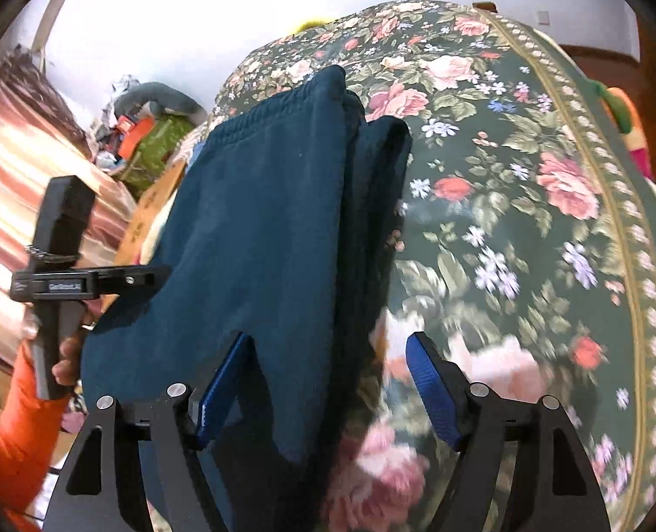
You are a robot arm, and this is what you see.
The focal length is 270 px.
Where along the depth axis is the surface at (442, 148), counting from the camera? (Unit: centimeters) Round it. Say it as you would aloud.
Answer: Sixteen centimetres
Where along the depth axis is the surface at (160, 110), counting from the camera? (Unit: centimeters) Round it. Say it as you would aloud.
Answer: One hundred eighteen centimetres
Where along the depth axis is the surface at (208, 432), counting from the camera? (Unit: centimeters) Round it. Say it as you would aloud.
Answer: Six centimetres
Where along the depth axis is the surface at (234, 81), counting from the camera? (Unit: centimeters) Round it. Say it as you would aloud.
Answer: Fifty-four centimetres
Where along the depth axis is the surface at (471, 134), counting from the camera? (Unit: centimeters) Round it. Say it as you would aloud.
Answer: Sixteen centimetres
